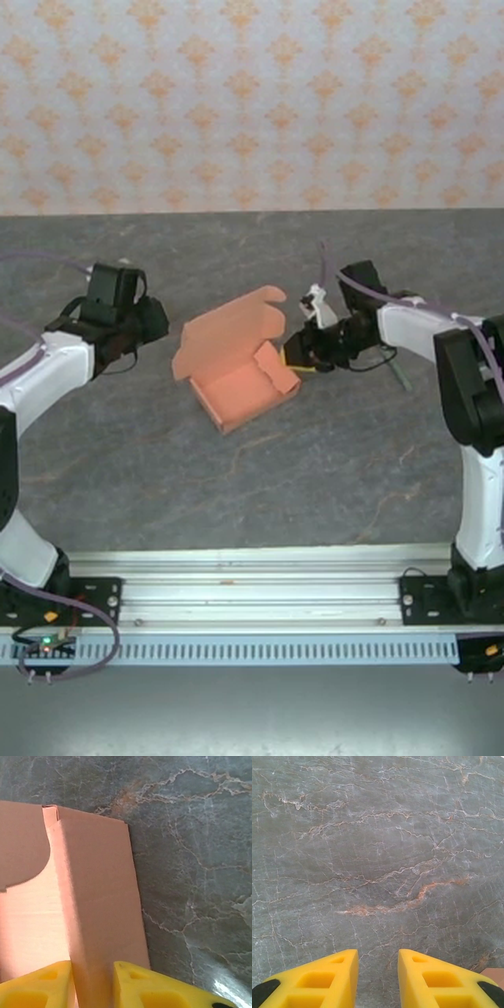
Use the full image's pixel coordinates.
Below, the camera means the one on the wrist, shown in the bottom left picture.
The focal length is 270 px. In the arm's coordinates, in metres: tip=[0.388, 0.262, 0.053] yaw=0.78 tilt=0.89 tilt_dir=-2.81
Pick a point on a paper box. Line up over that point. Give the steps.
Paper box: pixel (98, 888)
Going straight down, the gripper lands at: (95, 973)
Gap right in the picture ≈ -0.004 m
Gap up in the picture ≈ 0.029 m
Picture right, in the arm's axes = (cos(yaw), sin(yaw)) = (cos(0.78), sin(0.78)) = (0.711, 0.703)
Picture up, in the arm's axes = (-sin(yaw), cos(yaw)) = (-0.703, 0.711)
Move = gap right × picture right + gap up × picture up = -0.004 × (0.711, 0.703) + 0.029 × (-0.703, 0.711) = (-0.023, 0.018) m
Goal = tip + move = (0.388, 0.262) + (-0.023, 0.018) = (0.365, 0.280) m
Length of the move = √((-0.023)² + 0.018²) = 0.029 m
Lined up to begin with (within 0.02 m)? 0.029 ≥ 0.02, so no
